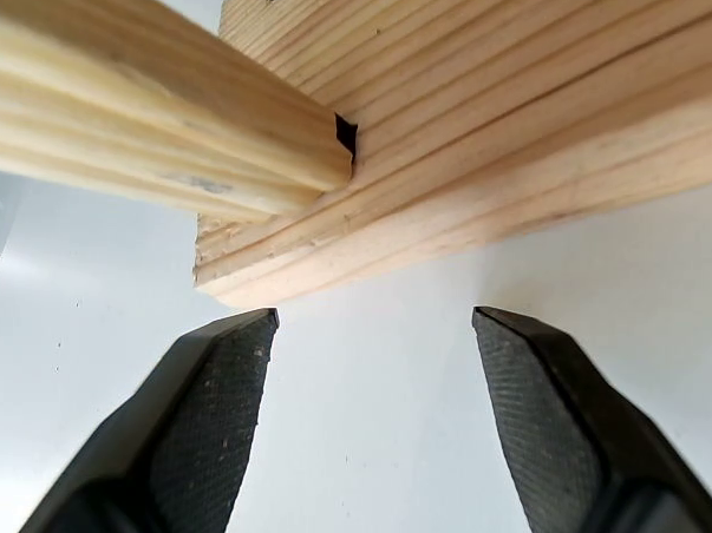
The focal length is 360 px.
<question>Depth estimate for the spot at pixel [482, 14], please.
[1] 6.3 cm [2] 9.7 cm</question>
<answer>2</answer>
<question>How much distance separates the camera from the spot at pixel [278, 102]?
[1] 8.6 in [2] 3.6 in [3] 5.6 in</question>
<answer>2</answer>
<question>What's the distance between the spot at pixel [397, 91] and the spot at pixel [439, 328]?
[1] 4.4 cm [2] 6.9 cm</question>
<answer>2</answer>
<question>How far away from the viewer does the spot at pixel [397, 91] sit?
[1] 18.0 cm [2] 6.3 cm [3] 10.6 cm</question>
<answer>3</answer>
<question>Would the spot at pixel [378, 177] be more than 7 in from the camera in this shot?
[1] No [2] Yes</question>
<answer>1</answer>
